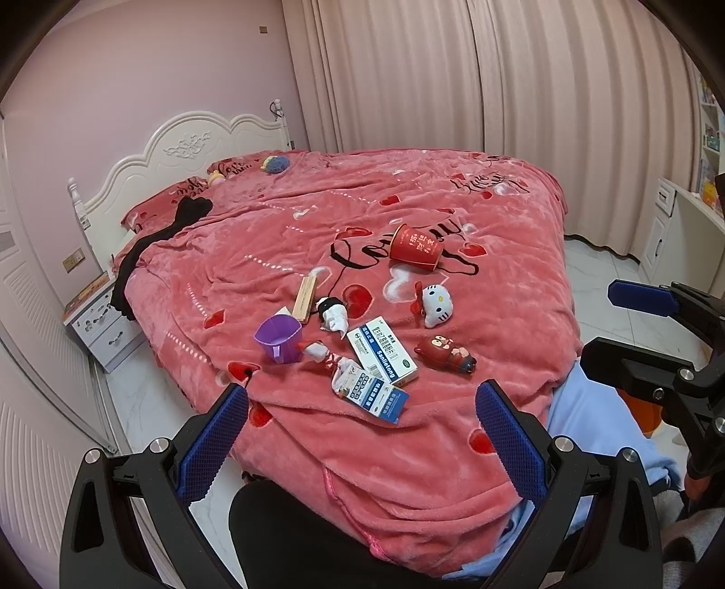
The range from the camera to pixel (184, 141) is 56.3 in.
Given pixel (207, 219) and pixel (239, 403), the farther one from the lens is pixel (207, 219).
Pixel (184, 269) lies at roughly 28.6 in from the camera.
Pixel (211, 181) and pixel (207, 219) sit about 32.2 in from each other.
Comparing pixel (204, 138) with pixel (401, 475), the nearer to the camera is pixel (401, 475).
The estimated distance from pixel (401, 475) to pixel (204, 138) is 90.6 in.
